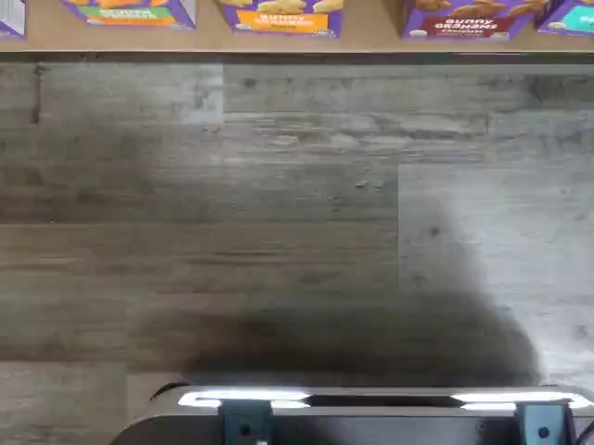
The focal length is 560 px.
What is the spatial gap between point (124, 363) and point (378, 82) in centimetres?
53.6

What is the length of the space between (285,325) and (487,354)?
0.287 m

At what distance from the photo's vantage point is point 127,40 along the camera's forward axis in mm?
721

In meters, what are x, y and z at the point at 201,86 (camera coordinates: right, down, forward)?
(-0.146, -0.207, 0.795)

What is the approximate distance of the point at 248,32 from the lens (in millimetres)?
715

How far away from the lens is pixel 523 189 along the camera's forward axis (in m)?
0.786

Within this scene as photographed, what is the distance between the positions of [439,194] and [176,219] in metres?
0.374

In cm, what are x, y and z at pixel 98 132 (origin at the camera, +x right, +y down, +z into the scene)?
(-29.3, -14.3, 79.9)

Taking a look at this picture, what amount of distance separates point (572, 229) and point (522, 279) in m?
0.098

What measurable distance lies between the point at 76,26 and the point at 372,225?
46.9 cm

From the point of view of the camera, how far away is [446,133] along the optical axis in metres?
0.788

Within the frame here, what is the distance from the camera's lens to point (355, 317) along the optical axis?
0.793 meters

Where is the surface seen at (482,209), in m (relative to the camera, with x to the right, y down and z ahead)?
(0.249, -0.032, 0.788)

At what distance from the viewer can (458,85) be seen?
788 mm

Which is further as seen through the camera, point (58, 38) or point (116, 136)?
point (116, 136)

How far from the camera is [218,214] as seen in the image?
0.796 metres

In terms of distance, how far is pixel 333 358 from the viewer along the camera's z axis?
2.602ft

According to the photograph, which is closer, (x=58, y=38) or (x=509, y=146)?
(x=58, y=38)

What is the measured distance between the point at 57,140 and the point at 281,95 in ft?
1.068

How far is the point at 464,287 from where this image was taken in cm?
78.9
